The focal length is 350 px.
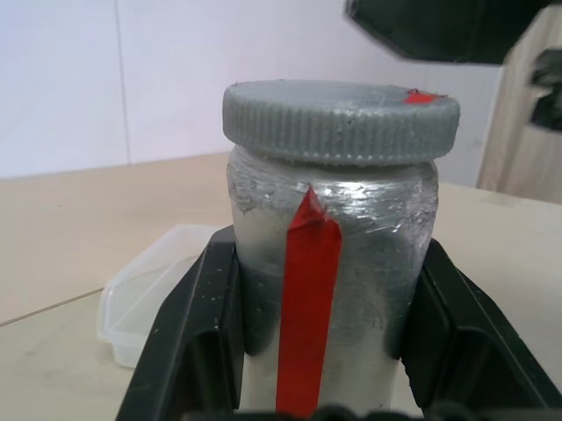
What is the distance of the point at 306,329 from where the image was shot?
66mm

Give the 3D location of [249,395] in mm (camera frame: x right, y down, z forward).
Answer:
(-8, 44, 83)

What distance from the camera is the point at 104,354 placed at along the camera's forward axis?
19.4 centimetres

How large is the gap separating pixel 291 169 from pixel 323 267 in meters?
0.018

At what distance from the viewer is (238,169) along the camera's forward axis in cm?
6.6

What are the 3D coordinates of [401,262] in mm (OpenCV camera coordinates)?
(22, 9, 64)

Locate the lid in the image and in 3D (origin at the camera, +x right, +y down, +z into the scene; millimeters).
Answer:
(340, 119), at (9, -15, 55)

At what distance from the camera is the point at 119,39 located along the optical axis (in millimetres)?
528

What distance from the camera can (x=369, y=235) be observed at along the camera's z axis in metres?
0.060

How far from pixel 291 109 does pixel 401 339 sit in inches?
2.16

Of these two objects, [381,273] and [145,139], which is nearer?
[381,273]

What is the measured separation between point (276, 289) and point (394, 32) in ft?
0.233

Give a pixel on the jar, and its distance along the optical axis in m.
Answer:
(328,264), 0.061 m

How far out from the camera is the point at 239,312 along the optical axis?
7.0 cm

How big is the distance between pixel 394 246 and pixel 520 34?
80 millimetres

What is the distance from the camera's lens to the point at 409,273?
66mm

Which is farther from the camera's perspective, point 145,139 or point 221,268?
point 145,139

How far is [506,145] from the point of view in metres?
0.981

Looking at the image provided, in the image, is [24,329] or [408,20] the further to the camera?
[24,329]
